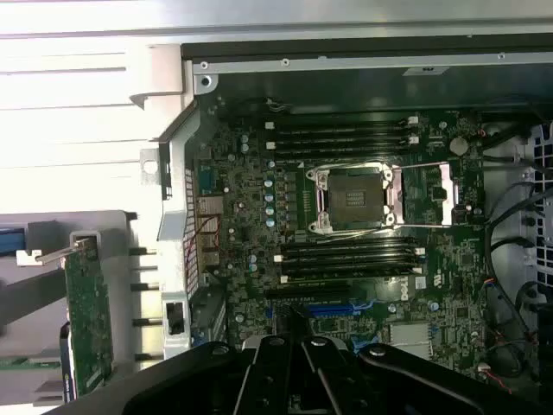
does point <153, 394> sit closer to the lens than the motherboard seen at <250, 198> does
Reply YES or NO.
YES.
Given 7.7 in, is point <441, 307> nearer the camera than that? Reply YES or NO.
NO.
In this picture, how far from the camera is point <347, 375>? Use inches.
3.4 in.
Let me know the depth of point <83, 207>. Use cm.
37.3 cm.
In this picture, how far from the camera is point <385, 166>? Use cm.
35.9 cm.
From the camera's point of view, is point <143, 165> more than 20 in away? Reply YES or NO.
NO.
